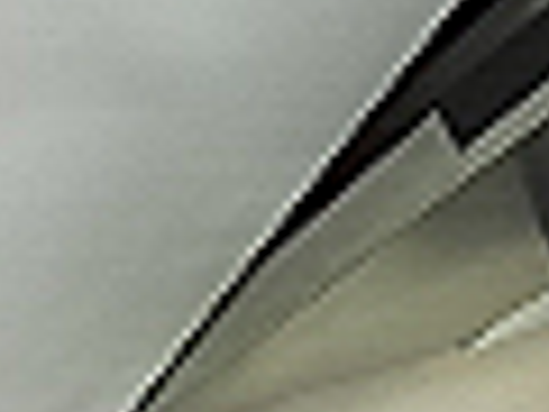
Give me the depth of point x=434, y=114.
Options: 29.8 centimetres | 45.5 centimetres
45.5 centimetres
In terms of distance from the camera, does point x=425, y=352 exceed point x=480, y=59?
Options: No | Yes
Yes
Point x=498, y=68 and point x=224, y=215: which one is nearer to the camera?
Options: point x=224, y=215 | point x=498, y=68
point x=498, y=68
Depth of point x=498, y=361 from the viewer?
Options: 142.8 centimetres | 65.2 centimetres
142.8 centimetres
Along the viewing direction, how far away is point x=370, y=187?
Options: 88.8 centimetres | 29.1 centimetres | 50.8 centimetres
50.8 centimetres
